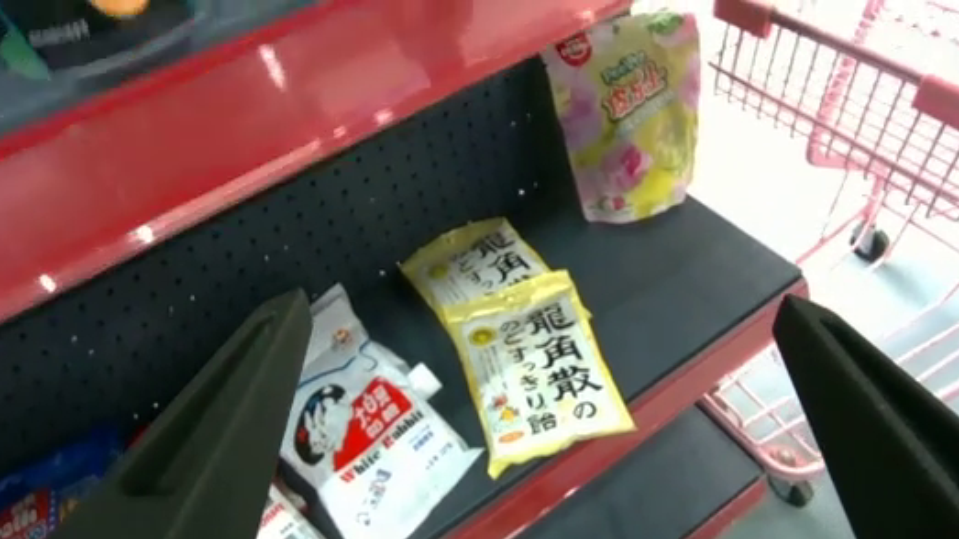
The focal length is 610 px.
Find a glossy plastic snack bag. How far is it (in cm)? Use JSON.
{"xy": [626, 66], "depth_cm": 60.3}
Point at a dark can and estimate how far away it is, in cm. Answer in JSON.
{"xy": [52, 35], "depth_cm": 16.5}
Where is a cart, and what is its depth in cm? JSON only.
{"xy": [932, 99], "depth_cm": 45.2}
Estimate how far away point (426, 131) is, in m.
0.598
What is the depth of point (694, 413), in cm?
96.6
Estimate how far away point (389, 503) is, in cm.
50.9
